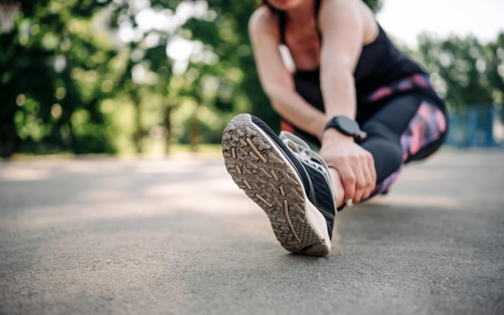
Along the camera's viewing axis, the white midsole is 832 millimetres out.
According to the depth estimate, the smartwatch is 963 millimetres from the camera.
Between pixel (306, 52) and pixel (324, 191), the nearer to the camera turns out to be pixel (324, 191).
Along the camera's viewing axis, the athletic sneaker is 806 millimetres out.
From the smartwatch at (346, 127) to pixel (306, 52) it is 410 millimetres.
